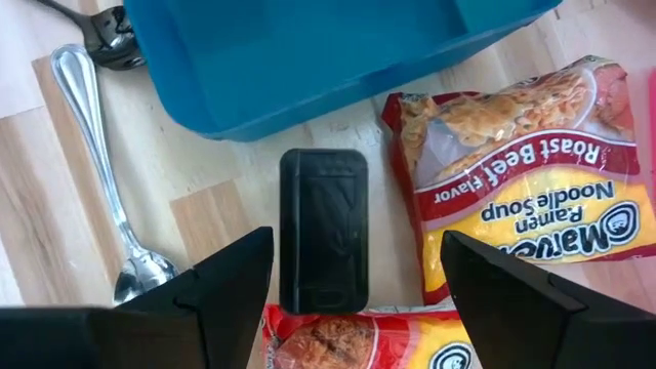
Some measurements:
[request] Quick one: depth of the green tin at <323, 230> (centimetres)? Reply in plain English.
[reply] That's 10.5 cm.
[request] Looking at this photo, what's the depth of point <264, 216> (centimetres)? Reply in plain English.
[reply] About 19.3 cm from the camera.
[request] Is the beef ramen pack at <533, 163> less than 8 cm away from where the picture was taken? Return a boolean.
[reply] False
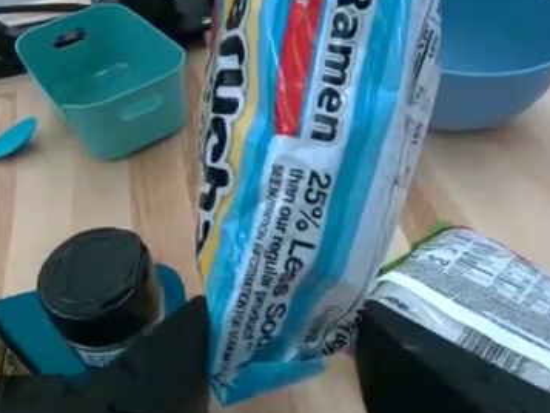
[request] Quick one: depth of the black-lidded jar at <99, 281> (centimetres)? Reply in plain English.
[reply] That's 18.2 cm.
[request] Looking at this photo, what's the depth of the silver packet at <532, 316> (centimetres)? Reply in plain English.
[reply] About 23.3 cm from the camera.
[request] Is point <422, 202> less than 60 cm away from where the picture was taken? Return a boolean.
[reply] True
